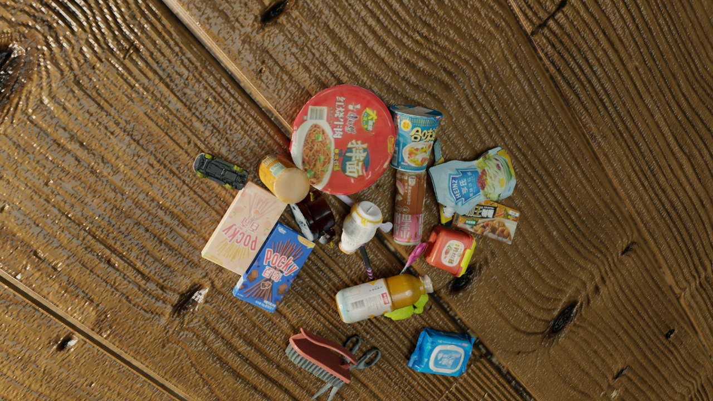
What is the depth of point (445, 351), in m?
1.11
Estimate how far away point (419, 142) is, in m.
0.90
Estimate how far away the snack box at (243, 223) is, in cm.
91.0
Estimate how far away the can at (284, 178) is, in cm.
84.8
